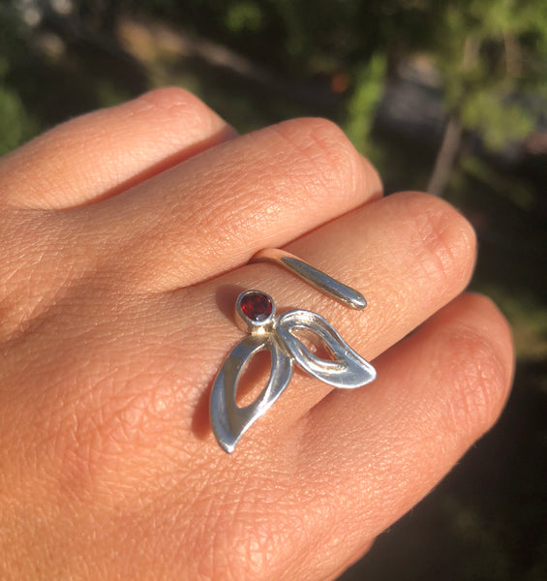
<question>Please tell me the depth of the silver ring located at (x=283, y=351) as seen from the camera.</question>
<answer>0.113 m</answer>
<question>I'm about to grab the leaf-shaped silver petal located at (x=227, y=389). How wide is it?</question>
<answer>0.008 m</answer>
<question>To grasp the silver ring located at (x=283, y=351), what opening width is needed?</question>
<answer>0.020 m</answer>
